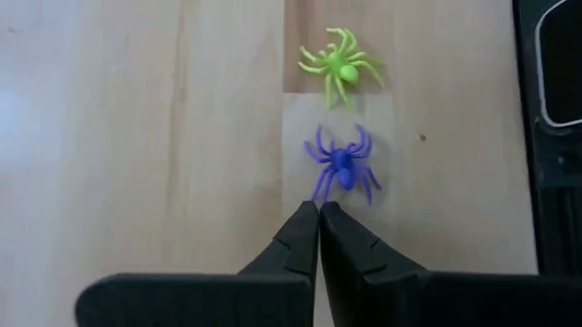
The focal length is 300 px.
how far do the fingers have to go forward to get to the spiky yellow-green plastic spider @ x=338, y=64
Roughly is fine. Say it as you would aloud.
three centimetres
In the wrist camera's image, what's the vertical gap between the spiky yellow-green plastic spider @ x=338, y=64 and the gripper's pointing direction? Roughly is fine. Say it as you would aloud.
five centimetres up
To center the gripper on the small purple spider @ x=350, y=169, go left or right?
right
